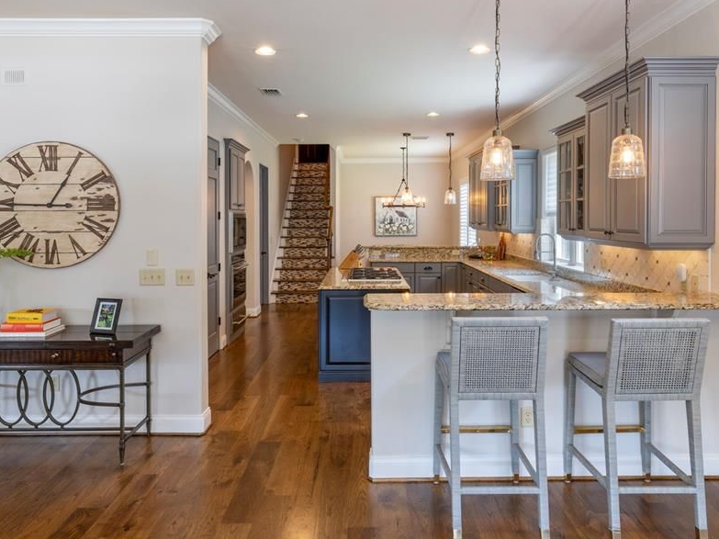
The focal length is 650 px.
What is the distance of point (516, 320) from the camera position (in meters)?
2.92

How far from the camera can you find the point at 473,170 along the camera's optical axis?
907cm

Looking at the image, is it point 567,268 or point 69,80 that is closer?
point 69,80

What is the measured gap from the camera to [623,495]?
3.38m

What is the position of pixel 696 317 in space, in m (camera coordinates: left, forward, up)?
(-1.79, 3.60, -0.26)

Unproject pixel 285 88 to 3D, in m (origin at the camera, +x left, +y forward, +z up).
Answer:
(0.70, 6.12, 1.69)

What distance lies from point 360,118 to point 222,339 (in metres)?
3.13

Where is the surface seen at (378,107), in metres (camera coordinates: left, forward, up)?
(-0.21, 7.25, 1.78)

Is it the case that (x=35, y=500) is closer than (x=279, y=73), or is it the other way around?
(x=35, y=500)

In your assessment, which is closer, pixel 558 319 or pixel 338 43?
pixel 558 319

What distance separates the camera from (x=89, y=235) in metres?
4.15

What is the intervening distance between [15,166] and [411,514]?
10.6 feet

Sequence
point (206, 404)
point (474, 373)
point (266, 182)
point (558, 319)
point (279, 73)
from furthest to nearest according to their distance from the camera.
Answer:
point (266, 182) → point (279, 73) → point (206, 404) → point (558, 319) → point (474, 373)

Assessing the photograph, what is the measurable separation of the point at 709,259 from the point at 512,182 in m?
3.47

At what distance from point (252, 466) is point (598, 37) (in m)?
3.64

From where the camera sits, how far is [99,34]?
4097 millimetres

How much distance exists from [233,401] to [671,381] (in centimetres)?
319

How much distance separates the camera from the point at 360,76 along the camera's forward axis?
18.6 ft

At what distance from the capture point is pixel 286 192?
40.8ft

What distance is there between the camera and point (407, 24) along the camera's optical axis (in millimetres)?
4190

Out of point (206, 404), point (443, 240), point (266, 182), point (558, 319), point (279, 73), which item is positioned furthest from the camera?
point (443, 240)

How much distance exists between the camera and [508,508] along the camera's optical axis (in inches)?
127

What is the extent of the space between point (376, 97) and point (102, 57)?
3.13 m
